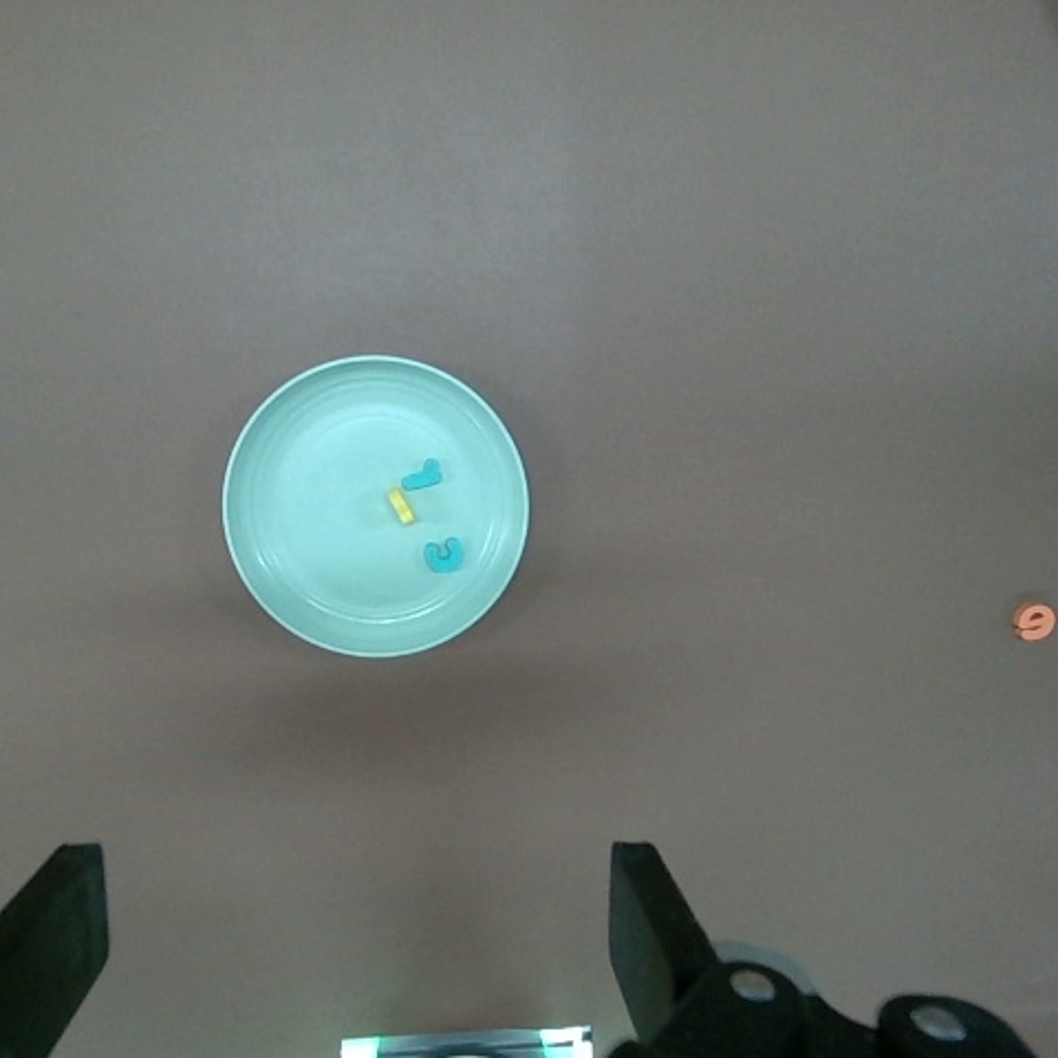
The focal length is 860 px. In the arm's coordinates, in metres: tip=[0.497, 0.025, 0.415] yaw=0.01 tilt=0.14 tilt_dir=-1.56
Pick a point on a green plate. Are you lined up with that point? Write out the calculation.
Green plate: at (309, 505)
Spot straight below the gripper: (398, 494)
Gap right in the picture ≈ -0.060 m
Gap up in the picture ≈ -0.008 m
Picture right, in the arm's axes = (cos(yaw), sin(yaw)) = (cos(0.01), sin(0.01)) = (1.000, 0.010)
Picture up, in the arm's axes = (-sin(yaw), cos(yaw)) = (-0.010, 1.000)
Move = gap right × picture right + gap up × picture up = -0.060 × (1.000, 0.010) + (-0.008) × (-0.010, 1.000) = (-0.060, -0.009) m
Target = tip + move = (0.497, 0.025) + (-0.060, -0.009) = (0.437, 0.016) m
Distance to move = √((-0.060)² + (-0.009)²) = 0.061 m
Lined up (within 0.02 m)? 0.061 ≥ 0.02, so no
